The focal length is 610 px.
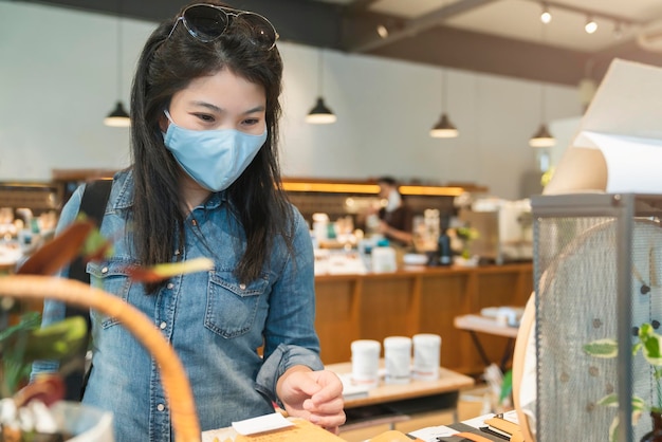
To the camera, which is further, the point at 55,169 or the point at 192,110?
the point at 55,169

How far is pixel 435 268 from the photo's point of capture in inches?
233

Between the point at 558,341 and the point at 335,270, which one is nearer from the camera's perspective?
the point at 558,341

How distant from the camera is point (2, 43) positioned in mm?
6902

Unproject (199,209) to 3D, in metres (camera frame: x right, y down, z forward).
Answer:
(-0.28, -0.02, 1.31)

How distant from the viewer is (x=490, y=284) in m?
6.27

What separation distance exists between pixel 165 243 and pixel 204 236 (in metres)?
0.08

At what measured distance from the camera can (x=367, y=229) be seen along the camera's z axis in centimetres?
899

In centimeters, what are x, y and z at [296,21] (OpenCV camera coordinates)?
(-47, -275, 836)

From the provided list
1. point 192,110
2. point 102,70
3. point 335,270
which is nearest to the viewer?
point 192,110

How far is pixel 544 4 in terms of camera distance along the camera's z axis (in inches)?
308

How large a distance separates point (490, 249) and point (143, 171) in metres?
5.78

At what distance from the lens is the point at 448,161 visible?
996 cm

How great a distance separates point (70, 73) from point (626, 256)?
7.59m

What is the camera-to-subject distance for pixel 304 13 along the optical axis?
842 centimetres

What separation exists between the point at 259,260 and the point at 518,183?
10.1 metres

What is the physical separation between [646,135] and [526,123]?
415 inches

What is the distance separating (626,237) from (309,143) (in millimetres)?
8136

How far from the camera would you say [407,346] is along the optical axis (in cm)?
288

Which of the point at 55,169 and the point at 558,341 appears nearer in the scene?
the point at 558,341

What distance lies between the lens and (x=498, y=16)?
881 cm

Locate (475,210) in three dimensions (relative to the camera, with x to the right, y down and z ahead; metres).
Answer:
(1.62, -0.11, 6.80)

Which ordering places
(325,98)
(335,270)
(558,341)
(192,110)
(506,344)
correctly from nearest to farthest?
(558,341) < (192,110) < (335,270) < (506,344) < (325,98)
